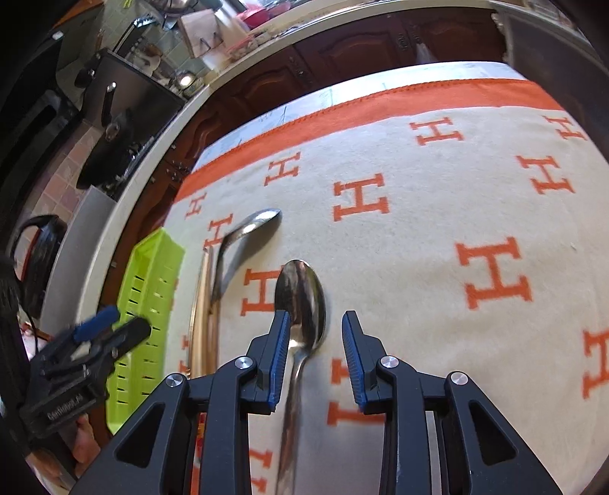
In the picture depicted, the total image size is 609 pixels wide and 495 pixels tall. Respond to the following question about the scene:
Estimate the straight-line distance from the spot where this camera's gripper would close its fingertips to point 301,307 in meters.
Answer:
0.021

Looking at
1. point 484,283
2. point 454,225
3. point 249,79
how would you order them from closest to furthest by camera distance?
point 484,283 → point 454,225 → point 249,79

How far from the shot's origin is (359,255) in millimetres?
166

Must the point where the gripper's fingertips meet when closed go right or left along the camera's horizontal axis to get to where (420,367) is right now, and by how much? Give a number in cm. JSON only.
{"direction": "right", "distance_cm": 6.0}

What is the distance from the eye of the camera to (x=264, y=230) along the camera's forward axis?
0.225m

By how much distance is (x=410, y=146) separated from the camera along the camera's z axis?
0.613 feet

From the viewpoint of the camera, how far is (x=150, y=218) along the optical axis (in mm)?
468

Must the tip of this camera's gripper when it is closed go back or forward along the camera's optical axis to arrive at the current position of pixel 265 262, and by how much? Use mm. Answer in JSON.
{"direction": "forward", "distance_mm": 78}

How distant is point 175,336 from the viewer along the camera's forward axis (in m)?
0.230

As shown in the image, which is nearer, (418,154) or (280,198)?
(418,154)

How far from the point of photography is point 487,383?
92mm

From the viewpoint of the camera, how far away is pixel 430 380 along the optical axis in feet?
0.232

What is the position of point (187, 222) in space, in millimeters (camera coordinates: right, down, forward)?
(-203, -62, 327)

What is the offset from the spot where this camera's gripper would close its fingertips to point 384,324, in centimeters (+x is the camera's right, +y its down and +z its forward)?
(4.2, 0.3, 0.8)

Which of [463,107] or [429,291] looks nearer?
[429,291]

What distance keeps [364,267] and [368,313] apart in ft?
0.107

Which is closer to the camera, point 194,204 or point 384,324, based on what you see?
point 384,324

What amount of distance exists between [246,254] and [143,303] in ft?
0.471

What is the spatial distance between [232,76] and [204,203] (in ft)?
2.183

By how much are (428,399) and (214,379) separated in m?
0.074

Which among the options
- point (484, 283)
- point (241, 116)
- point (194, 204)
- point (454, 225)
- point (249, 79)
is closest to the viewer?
point (484, 283)

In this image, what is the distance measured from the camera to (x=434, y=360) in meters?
0.114

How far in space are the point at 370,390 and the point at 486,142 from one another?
22.0 centimetres

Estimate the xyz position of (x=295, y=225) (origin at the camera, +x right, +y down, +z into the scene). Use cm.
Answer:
(-1.8, -3.2, 20.8)

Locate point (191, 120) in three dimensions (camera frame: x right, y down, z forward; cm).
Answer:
(-40.3, -46.3, 58.0)

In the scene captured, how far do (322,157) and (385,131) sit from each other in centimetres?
7.4

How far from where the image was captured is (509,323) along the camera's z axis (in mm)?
99
